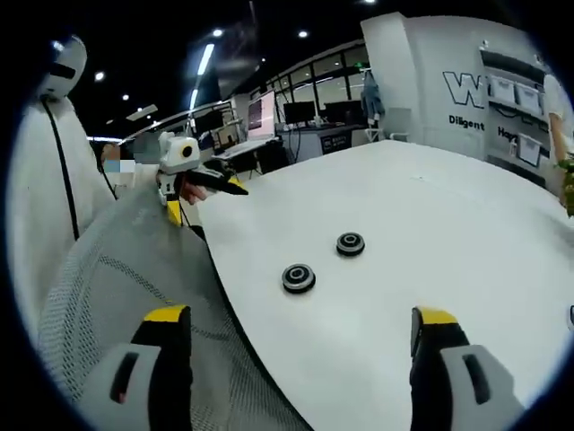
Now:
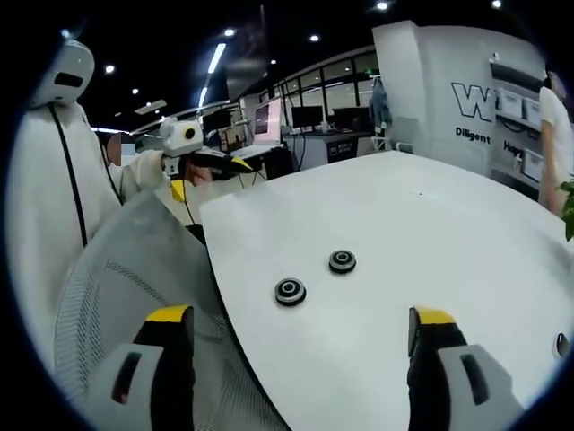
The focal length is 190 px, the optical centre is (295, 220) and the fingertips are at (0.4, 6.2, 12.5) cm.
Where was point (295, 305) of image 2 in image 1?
[304, 292]
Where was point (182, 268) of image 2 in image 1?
[181, 262]
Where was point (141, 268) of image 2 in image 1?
[136, 262]
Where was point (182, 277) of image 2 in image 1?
[181, 272]
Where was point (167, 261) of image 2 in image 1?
[164, 255]
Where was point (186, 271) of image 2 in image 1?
[186, 265]
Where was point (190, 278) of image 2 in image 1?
[190, 273]
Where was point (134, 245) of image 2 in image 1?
[129, 238]
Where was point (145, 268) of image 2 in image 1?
[141, 261]
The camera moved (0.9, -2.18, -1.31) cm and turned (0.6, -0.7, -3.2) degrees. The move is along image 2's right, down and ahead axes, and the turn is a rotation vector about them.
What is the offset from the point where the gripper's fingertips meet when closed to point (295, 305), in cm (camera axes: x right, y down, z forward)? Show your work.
In image 1: (304, 292)
Lens distortion: too large to triangulate
Depth ≈ 24.8 cm
Right of the camera ≈ 0.0 cm
Down from the camera ≈ 11.9 cm
Offset = (right, down, depth) − fingertips = (0.0, 11.9, 24.8) − (0.4, 6.2, 12.5) = (-0.4, 5.7, 12.3) cm
Between the fingers? no
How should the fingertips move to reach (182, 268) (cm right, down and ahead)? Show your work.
In image 1: (181, 262)
Lens distortion: too large to triangulate
Depth ≈ 28.5 cm
Right of the camera ≈ -19.9 cm
Down from the camera ≈ 8.3 cm
Offset = (right, down, depth) − fingertips = (-19.9, 8.3, 28.5) − (0.4, 6.2, 12.5) = (-20.3, 2.1, 16.0) cm
Between the fingers? no
